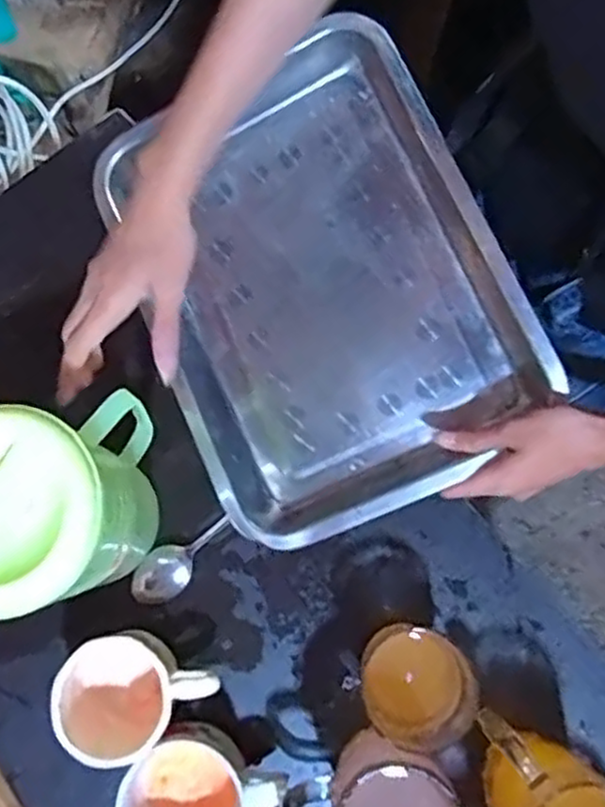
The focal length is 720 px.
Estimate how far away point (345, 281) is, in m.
0.53
